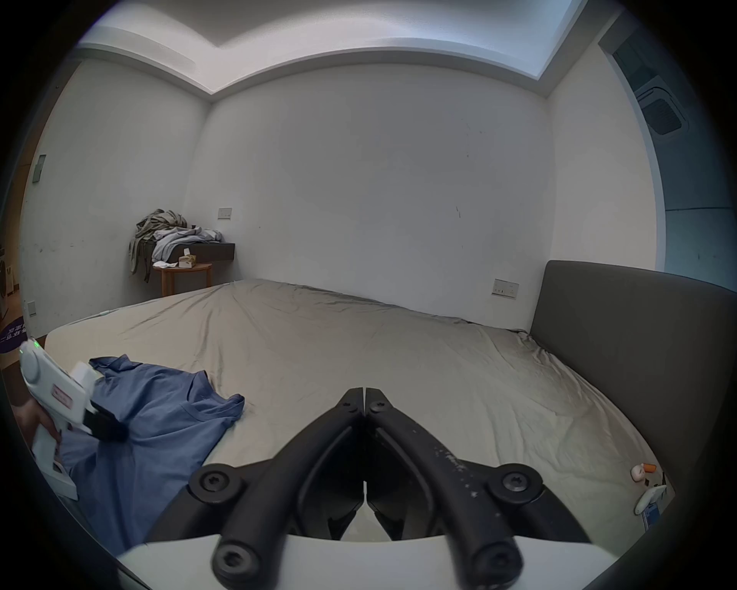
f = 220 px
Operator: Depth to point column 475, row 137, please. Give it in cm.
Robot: 105.6cm
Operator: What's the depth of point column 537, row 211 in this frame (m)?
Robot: 1.055m
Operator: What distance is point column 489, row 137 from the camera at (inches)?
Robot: 40.7in
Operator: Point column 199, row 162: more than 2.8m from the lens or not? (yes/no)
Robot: No
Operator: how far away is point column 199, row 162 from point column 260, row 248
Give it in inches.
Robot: 54.0in
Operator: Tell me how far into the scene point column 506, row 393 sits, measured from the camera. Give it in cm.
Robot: 53.4cm
